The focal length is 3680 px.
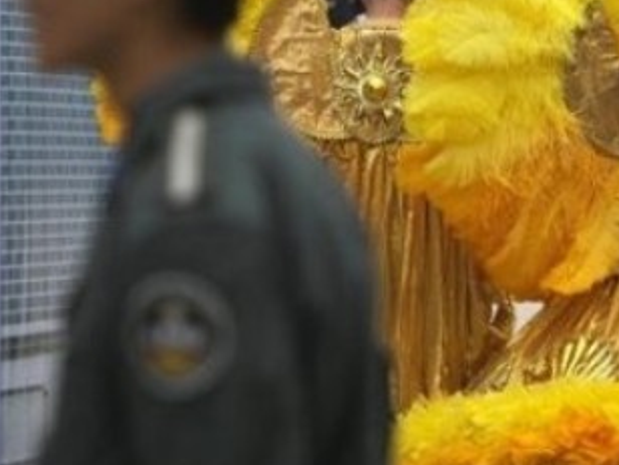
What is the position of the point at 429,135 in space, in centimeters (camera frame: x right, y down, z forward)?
(32, -26, 979)

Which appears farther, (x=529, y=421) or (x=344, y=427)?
(x=529, y=421)

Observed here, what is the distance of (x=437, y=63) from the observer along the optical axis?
9744 millimetres

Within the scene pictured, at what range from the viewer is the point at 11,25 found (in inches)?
448

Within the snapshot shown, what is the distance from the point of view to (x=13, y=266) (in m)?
11.4

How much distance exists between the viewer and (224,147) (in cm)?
373

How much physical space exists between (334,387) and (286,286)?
0.14 metres

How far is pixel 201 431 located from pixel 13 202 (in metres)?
7.86

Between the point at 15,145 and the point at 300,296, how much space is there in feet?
25.6

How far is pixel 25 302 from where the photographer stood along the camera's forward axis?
11.5 meters

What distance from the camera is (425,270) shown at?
1031cm

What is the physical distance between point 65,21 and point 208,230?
297 millimetres

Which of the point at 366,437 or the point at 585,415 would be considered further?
the point at 585,415

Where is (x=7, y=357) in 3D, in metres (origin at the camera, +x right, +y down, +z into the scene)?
(-0.94, 0.38, 11.44)

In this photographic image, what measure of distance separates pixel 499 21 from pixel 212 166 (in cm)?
608

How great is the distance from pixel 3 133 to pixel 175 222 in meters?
7.76

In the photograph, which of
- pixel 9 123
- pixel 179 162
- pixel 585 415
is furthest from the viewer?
pixel 9 123

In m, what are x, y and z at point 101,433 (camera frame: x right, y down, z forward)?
(-0.21, 0.20, 3.70)

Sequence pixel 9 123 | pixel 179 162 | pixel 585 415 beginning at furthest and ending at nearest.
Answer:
pixel 9 123
pixel 585 415
pixel 179 162

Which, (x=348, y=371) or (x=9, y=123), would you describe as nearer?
(x=348, y=371)

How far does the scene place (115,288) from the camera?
3.67 metres

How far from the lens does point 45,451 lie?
12.4 ft

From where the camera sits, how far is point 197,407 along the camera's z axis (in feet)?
11.8
